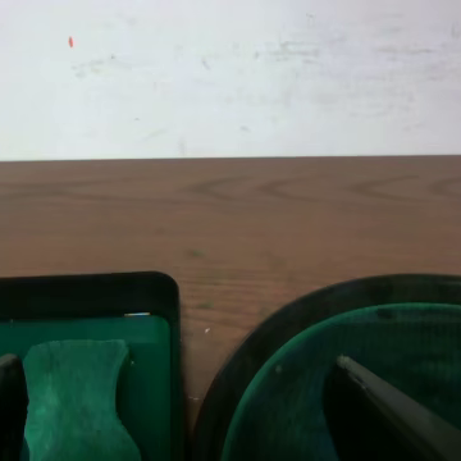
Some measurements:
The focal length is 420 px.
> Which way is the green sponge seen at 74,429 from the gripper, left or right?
left
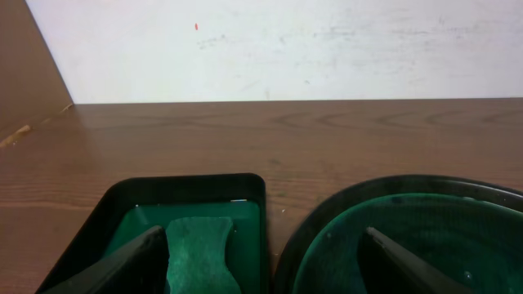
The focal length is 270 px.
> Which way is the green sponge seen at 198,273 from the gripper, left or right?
left
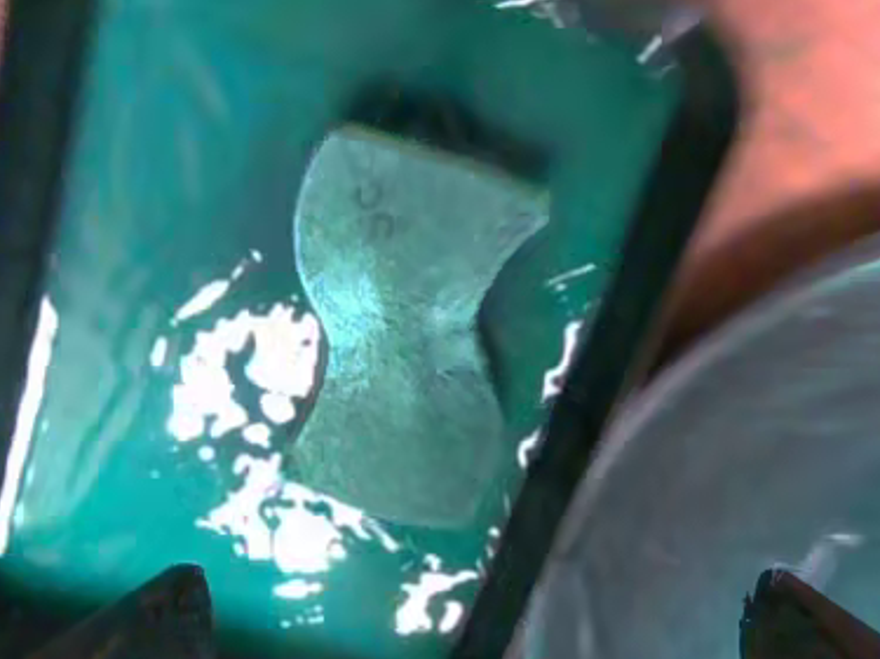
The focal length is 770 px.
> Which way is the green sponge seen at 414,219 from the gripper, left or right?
left
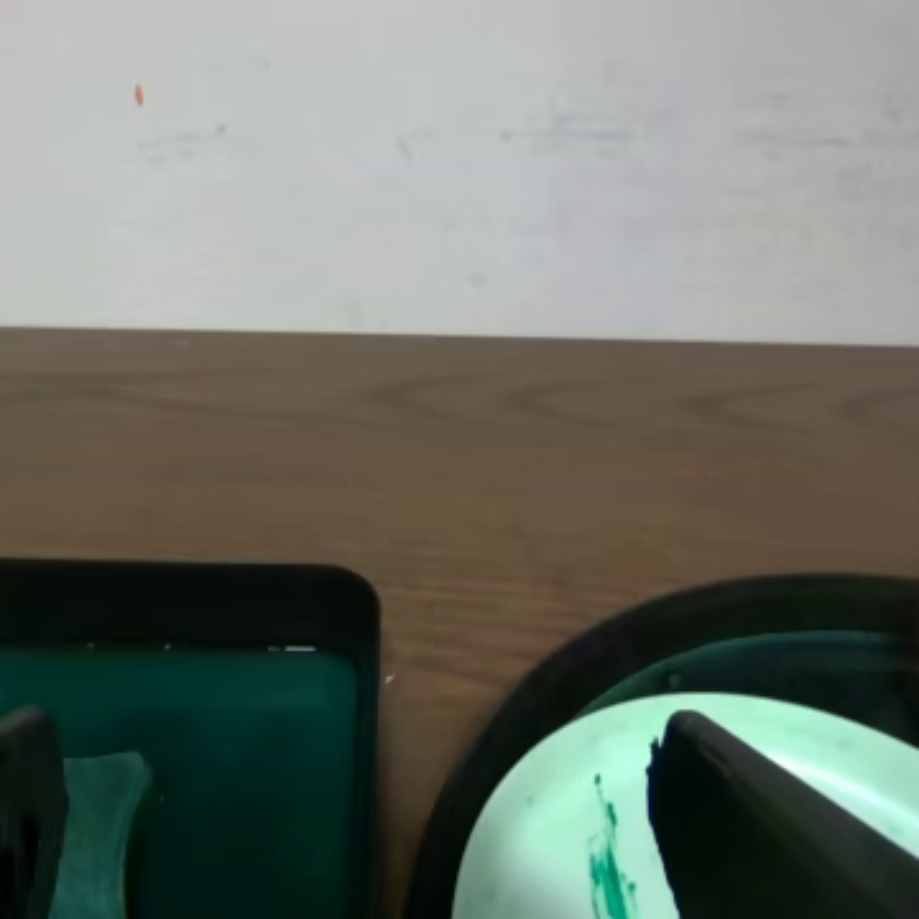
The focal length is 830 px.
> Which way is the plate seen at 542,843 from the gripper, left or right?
right
